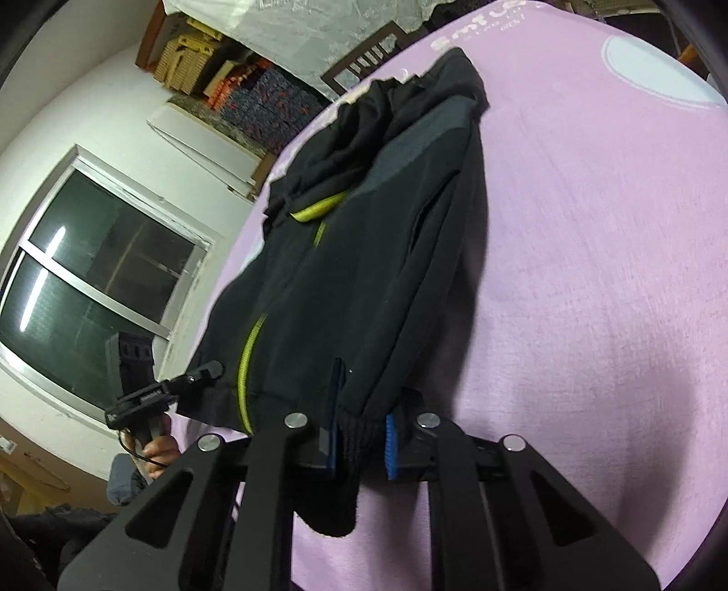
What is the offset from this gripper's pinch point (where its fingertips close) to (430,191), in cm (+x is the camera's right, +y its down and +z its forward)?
(3.7, -9.5, 1.3)

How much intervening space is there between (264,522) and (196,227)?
160.3cm

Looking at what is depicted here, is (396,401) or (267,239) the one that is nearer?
(396,401)

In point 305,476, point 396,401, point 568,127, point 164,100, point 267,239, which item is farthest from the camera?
point 164,100

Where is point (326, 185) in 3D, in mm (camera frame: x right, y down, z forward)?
(-36, -120, 278)

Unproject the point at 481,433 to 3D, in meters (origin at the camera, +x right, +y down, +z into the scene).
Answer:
(0.049, 0.055, 0.097)

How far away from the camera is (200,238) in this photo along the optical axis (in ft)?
4.47

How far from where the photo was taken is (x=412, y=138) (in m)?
0.22

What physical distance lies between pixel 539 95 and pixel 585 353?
0.675 feet

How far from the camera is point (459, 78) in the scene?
19.3cm

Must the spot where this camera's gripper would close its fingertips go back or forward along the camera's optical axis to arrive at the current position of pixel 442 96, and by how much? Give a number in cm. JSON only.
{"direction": "forward", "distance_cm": 7.4}

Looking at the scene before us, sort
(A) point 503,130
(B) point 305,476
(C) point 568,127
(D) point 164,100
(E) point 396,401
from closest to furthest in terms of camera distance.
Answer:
1. (B) point 305,476
2. (E) point 396,401
3. (C) point 568,127
4. (A) point 503,130
5. (D) point 164,100

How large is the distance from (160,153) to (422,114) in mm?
1601

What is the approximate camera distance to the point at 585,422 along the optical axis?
69mm

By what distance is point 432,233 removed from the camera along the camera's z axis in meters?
0.12

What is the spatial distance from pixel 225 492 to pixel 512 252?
150mm

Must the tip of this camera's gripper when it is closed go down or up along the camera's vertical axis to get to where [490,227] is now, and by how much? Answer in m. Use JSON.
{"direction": "up", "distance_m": 0.076}

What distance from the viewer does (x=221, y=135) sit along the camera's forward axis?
1.34 m

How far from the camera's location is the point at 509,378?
0.10 m

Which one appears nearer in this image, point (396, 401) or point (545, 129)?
point (396, 401)

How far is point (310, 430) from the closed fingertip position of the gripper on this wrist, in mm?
55

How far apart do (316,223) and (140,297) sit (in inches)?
51.76

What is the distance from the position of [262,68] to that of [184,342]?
1.57 metres

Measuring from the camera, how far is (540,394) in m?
0.09

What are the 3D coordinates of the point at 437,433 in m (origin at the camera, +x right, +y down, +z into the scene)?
(0.022, 0.039, 0.072)

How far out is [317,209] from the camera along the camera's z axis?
0.962 ft

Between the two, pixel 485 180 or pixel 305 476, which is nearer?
pixel 305 476
